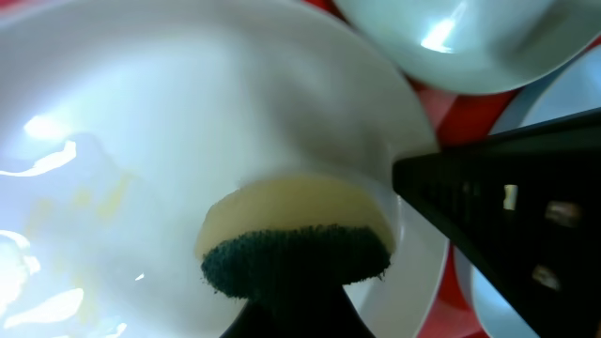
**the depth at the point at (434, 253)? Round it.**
15 cm

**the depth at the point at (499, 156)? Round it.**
9 cm

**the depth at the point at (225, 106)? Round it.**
11 cm

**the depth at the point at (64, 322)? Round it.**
11 cm

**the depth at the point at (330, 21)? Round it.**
11 cm

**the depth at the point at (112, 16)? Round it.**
9 cm

